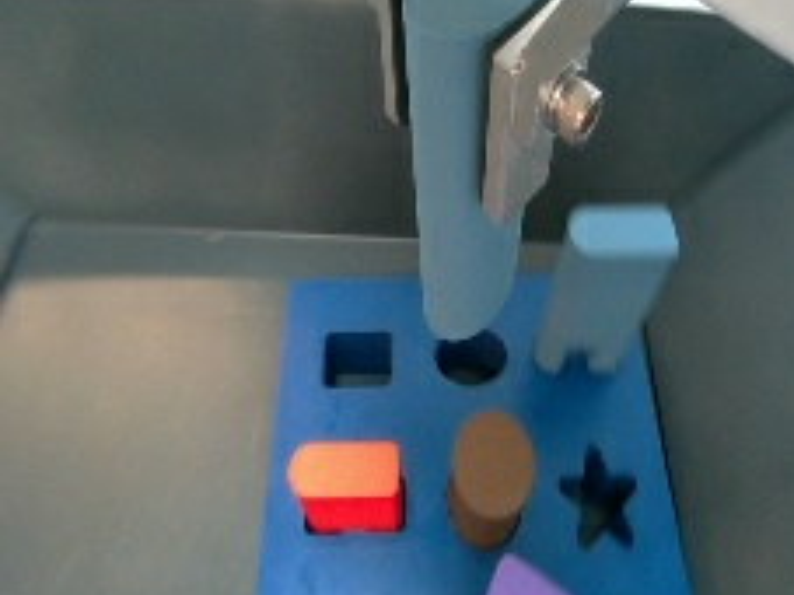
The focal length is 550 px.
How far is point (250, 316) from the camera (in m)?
0.408
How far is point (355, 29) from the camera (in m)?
0.356
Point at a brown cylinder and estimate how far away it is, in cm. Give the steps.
Pixel: (487, 474)
Edges: (452, 479), (533, 479)
Apparent span = 533 - 452 = 81 px
Real span ≈ 3.9 cm
Distance from the camera = focal length * real span / apparent span = 550 * 3.9 / 81 = 26.5 cm
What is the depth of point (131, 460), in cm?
36.0
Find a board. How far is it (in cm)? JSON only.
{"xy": [421, 414], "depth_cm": 32.8}
